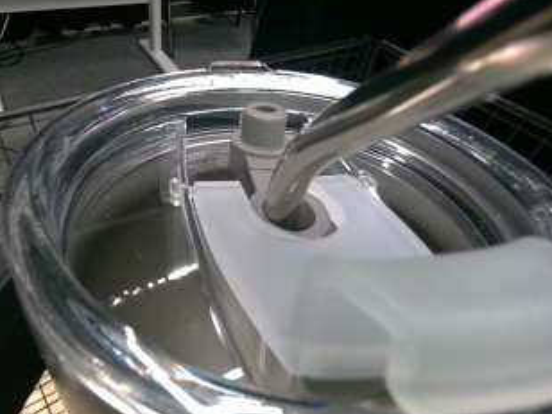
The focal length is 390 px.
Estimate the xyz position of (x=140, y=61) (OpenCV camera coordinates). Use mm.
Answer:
(-667, -715, 1851)

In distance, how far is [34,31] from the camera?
175.9 centimetres

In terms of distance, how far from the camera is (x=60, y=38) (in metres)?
1.867

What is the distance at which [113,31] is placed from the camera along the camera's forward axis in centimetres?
204.5

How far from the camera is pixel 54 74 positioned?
1.633 m

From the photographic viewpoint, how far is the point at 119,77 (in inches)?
67.21

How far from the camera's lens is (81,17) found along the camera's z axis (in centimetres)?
188.2

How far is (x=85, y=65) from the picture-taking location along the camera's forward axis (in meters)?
1.739

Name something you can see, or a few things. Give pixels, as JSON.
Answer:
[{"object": "clear lid", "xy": [124, 348]}]

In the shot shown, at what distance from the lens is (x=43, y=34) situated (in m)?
1.797
